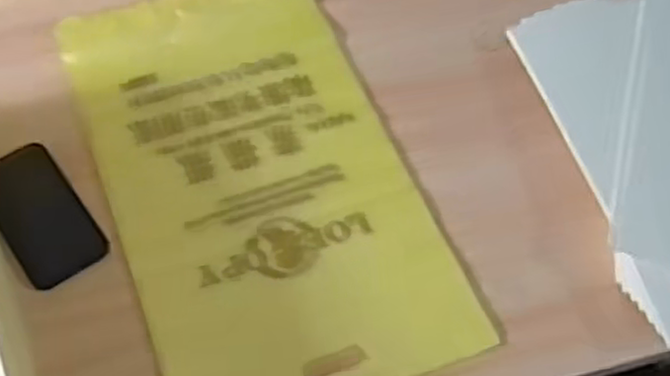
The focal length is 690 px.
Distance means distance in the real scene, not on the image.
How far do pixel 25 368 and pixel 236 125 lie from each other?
0.332 meters

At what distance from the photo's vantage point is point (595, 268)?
0.700 meters

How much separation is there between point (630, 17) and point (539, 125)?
0.200 metres

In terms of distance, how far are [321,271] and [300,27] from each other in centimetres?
32.6

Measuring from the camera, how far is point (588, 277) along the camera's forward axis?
69.8 centimetres

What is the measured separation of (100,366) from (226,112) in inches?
11.78

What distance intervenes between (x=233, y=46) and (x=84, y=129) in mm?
209

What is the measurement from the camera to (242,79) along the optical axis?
783 millimetres

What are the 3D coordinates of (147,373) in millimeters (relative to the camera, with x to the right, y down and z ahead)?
(-168, 166, 605)

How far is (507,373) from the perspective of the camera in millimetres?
645

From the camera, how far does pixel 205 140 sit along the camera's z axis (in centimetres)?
73.0

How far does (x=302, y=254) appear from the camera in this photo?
0.672m

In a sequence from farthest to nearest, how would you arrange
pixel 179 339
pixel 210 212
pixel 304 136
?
pixel 304 136 > pixel 210 212 > pixel 179 339

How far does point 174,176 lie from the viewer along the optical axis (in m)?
0.699

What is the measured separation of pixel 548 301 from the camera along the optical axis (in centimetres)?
67.7

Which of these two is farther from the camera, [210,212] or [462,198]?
[462,198]

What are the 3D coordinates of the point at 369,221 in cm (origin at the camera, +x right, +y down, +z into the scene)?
(3.3, 3.4, 69.7)

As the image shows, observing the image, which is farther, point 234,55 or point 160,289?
point 234,55

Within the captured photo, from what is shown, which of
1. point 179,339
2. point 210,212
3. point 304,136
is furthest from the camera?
point 304,136

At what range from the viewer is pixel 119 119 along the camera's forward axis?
2.401 ft

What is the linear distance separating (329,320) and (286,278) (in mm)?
57

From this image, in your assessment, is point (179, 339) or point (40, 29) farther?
point (40, 29)

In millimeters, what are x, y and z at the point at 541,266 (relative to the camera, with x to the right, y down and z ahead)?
(198, 77, 692)
